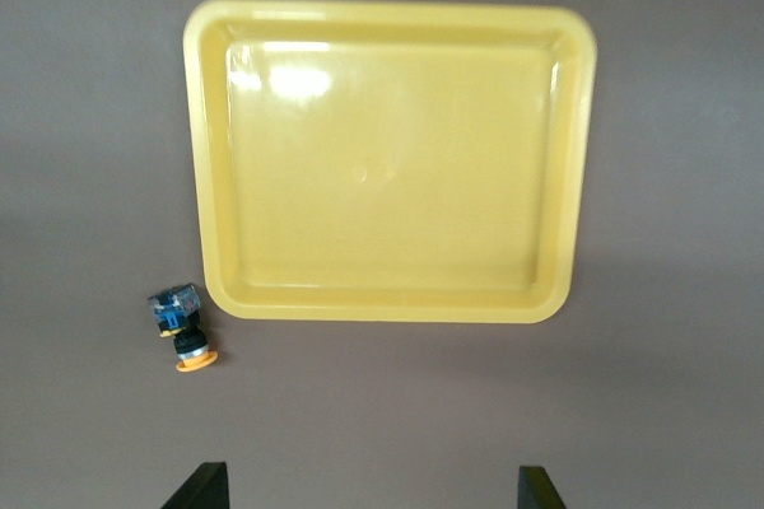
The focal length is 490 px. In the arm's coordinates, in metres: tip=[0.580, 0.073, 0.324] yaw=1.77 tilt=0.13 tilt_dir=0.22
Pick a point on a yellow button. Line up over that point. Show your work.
Yellow button: pixel (182, 328)
Going straight down, the gripper lands at: (394, 278)
Gap right in the picture ≈ -0.197 m
Gap up in the picture ≈ -0.039 m
Picture right, in the arm's axes = (cos(yaw), sin(yaw)) = (cos(1.77), sin(1.77)) = (-0.198, 0.980)
Picture up, in the arm's axes = (-sin(yaw), cos(yaw)) = (-0.980, -0.198)
Move = gap right × picture right + gap up × picture up = -0.197 × (-0.198, 0.980) + (-0.039) × (-0.980, -0.198) = (0.077, -0.185) m
New position = tip + move = (0.580, 0.073) + (0.077, -0.185) = (0.657, -0.112) m
Distance to move = √(0.077² + (-0.185)²) = 0.200 m
Already lined up (within 0.02 m)? 0.200 ≥ 0.02, so no
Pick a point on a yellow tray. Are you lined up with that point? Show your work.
Yellow tray: pixel (390, 168)
Going straight down, the gripper lands at: (394, 278)
Gap right in the picture ≈ -0.002 m
Gap up in the picture ≈ 0.102 m
Picture right, in the arm's axes = (cos(yaw), sin(yaw)) = (cos(1.77), sin(1.77)) = (-0.198, 0.980)
Picture up, in the arm's axes = (-sin(yaw), cos(yaw)) = (-0.980, -0.198)
Move = gap right × picture right + gap up × picture up = -0.002 × (-0.198, 0.980) + 0.102 × (-0.980, -0.198) = (-0.100, -0.022) m
New position = tip + move = (0.580, 0.073) + (-0.100, -0.022) = (0.480, 0.051) m
Distance to move = √((-0.100)² + (-0.022)²) = 0.102 m
Lined up (within 0.02 m)? 0.102 ≥ 0.02, so no
